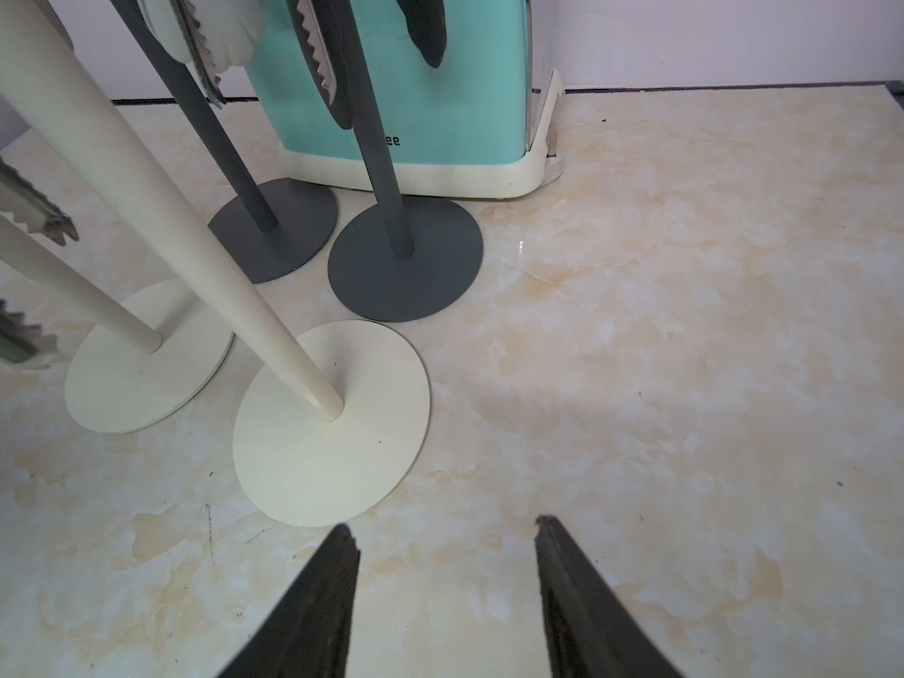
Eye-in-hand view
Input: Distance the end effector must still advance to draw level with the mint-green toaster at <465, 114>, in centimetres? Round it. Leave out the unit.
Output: 27
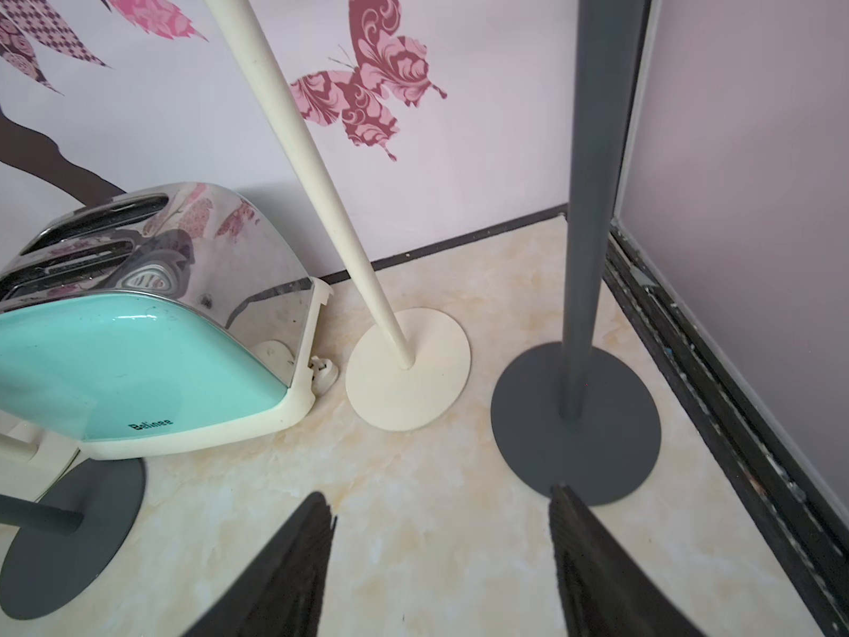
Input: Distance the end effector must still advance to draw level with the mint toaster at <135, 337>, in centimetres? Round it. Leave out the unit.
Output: 16
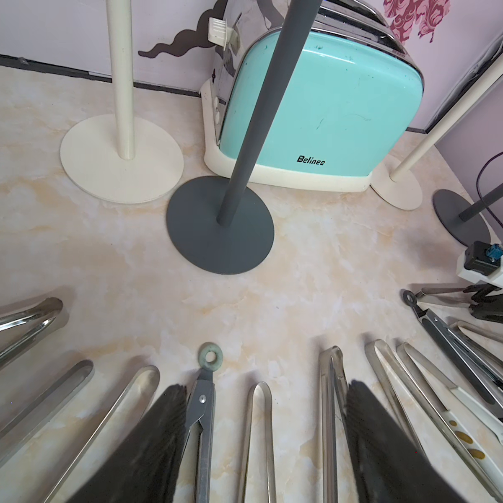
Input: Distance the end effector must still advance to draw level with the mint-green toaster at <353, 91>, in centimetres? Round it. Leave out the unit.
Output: 29
